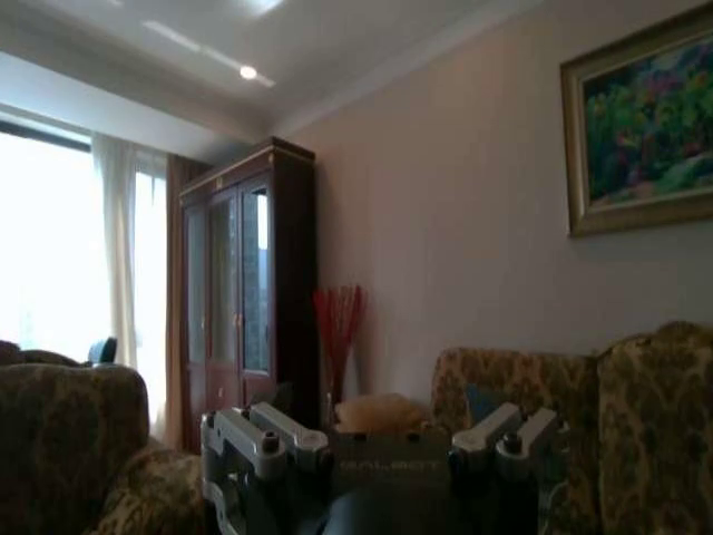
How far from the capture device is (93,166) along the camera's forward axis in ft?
10.462

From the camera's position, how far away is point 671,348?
4.412ft

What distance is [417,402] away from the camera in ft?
7.463

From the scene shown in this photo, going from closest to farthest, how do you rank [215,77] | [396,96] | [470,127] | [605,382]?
[605,382] < [470,127] < [396,96] < [215,77]

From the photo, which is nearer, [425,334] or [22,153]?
[425,334]

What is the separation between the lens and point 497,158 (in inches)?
79.39

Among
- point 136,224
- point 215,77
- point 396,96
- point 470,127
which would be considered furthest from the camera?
point 136,224

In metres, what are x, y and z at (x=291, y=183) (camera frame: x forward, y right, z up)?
(2.720, -0.510, 0.501)

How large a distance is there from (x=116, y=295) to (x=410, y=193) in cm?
272.0

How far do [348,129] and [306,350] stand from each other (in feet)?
4.211

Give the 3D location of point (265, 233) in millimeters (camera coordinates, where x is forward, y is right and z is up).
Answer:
(2693, -696, 217)

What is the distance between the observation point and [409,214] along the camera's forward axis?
236.3 centimetres

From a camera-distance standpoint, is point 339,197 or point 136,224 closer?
point 339,197

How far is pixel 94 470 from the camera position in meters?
1.468

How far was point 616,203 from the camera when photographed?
1652 millimetres

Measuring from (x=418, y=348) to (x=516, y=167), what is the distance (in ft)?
3.202

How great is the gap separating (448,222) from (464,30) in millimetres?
868

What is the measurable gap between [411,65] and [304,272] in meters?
1.335

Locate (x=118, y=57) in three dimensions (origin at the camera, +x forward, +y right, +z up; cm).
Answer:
(251.1, -167.9, 112.3)

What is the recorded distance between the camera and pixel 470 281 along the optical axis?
2090 millimetres

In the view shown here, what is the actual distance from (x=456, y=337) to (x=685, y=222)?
3.630 feet

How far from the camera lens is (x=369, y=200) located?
8.433 ft

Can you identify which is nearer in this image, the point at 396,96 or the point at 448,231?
the point at 448,231
